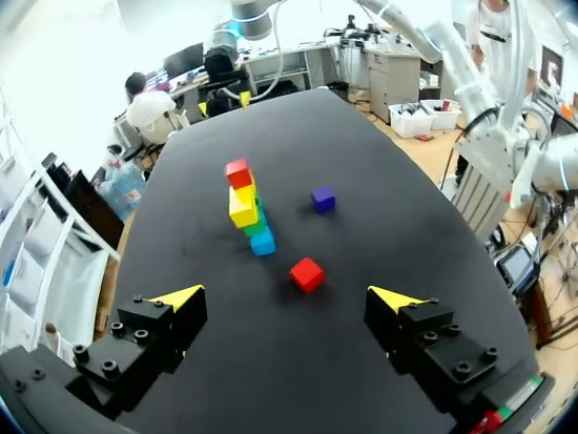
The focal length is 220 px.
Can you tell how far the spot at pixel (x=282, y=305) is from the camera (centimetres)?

28.3 cm

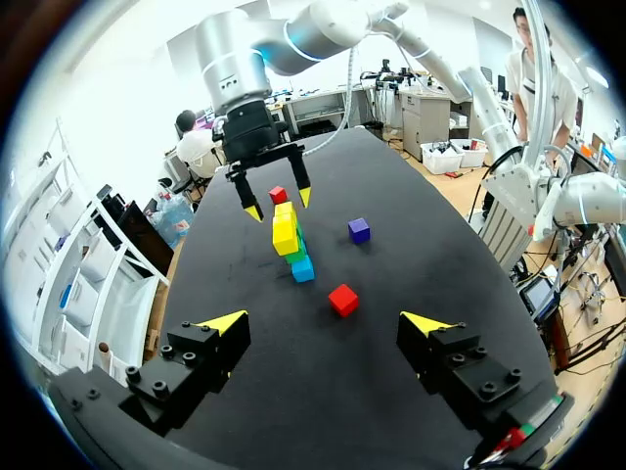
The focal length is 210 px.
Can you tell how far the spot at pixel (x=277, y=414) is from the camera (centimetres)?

19.6 cm

